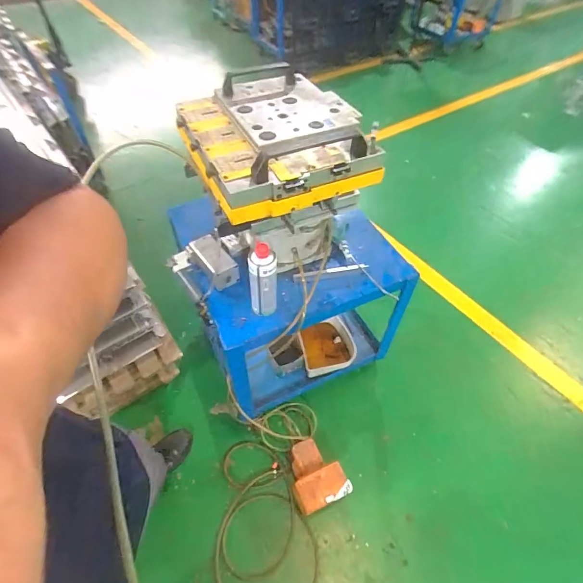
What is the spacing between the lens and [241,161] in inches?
29.59

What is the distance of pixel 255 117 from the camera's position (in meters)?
0.854

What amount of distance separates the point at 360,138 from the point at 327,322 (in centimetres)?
82.7

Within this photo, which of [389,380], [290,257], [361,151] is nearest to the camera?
[361,151]

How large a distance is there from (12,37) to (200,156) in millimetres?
1981

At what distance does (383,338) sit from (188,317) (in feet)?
2.879

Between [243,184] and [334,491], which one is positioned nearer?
[243,184]

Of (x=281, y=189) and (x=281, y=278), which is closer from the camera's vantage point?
(x=281, y=189)

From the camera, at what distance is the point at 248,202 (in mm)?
714

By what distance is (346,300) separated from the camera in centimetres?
100.5

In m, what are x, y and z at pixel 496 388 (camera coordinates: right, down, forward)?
(0.930, 0.440, 1.670)

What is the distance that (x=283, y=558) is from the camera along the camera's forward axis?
1.172 m

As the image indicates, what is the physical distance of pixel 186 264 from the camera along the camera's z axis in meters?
1.028

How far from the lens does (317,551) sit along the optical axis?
1167 millimetres

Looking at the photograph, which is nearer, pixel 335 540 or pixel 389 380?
pixel 335 540

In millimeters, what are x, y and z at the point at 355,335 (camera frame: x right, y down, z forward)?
(271, 189, 1561)

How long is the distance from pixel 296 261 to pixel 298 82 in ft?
1.517

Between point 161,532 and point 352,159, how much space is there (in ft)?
4.224

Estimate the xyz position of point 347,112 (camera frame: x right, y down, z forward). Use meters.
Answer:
(0.129, -0.412, 0.845)

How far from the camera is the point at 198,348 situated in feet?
5.760

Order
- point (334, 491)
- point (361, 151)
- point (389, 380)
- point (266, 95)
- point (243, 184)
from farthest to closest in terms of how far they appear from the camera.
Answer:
1. point (389, 380)
2. point (334, 491)
3. point (266, 95)
4. point (361, 151)
5. point (243, 184)

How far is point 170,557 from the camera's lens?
46.42 inches

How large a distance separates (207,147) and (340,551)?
124.5cm
